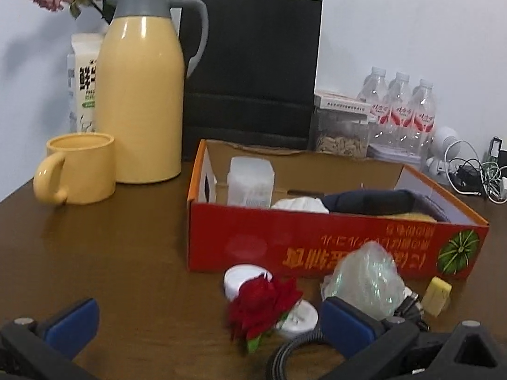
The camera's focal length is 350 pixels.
**Question:** Quick one: is the red fabric rose at pixel (263, 299) under 70 mm wide?
**Answer:** yes

**Question:** Measure the red fabric rose at pixel (263, 299) to the yellow mug at pixel (77, 171), straight line. No need to be exact.
**Answer:** 300 mm

**Question:** Say the depth of the red fabric rose at pixel (263, 299). No need to be exact.
**Answer:** 222 mm

